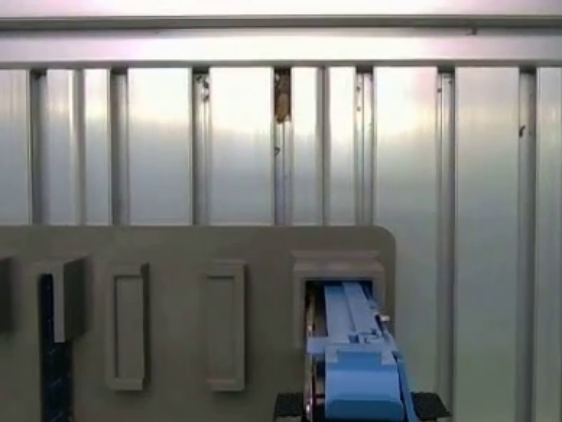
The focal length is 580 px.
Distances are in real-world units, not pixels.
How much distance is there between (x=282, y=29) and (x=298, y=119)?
0.146 ft

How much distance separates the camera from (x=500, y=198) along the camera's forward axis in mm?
276

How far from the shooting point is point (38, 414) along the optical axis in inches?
10.20

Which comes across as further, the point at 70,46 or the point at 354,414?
the point at 70,46

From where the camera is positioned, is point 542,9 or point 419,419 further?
point 542,9

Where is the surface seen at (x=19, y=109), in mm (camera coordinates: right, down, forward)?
(-128, -50, 288)

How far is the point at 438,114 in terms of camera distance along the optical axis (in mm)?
278

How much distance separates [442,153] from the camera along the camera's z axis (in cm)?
27.8

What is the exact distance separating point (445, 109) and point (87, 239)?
0.18 metres

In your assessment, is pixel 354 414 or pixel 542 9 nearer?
pixel 354 414

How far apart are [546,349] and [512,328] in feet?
0.07

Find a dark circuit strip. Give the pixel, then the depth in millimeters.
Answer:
[54, 367], 267 millimeters

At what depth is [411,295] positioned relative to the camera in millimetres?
280

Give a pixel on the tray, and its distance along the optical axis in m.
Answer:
[178,252], 0.277 m

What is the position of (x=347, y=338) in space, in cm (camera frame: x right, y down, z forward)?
(1.9, 3.6, 16.3)

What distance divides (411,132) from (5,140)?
7.86 inches

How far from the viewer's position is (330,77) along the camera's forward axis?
0.912 ft

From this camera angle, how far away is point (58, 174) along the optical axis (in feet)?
0.95

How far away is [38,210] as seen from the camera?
29.1cm
